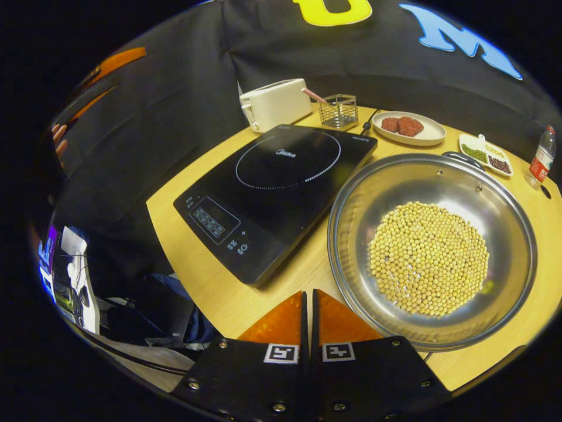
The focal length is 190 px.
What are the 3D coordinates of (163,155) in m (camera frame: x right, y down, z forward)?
(-0.662, -0.345, 0.859)

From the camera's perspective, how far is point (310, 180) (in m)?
0.263

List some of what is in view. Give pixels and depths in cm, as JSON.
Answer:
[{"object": "black induction cooktop", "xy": [275, 193], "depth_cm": 26.1}]

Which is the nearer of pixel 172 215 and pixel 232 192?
pixel 232 192

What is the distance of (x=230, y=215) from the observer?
0.254 meters

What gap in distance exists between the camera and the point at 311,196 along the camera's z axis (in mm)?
240

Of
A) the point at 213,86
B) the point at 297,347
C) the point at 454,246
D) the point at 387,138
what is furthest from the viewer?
the point at 213,86

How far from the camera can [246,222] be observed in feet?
0.777

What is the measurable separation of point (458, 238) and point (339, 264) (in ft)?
0.581

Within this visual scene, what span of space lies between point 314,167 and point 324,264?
0.164 metres

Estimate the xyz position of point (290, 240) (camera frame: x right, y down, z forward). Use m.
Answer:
(0.010, 0.036, 0.204)

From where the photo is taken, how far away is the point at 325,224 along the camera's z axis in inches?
10.06

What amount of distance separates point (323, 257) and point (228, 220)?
0.135 metres

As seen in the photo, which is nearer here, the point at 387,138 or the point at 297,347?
the point at 297,347

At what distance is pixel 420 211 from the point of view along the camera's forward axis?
20.9 cm

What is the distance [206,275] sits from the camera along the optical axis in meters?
0.247

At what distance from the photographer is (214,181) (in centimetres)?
32.5

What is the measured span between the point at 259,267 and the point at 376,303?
131mm
